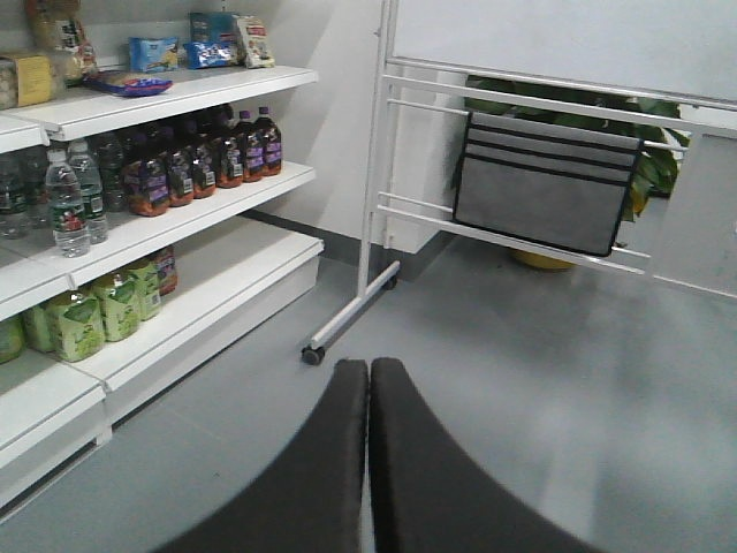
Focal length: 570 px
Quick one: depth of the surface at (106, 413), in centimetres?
128.9 cm

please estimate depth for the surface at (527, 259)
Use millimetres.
2231 mm

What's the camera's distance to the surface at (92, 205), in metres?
1.218 m

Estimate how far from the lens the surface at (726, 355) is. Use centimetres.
181.8 cm

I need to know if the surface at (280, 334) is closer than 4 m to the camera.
yes

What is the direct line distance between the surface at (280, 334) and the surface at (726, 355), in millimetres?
1410 mm

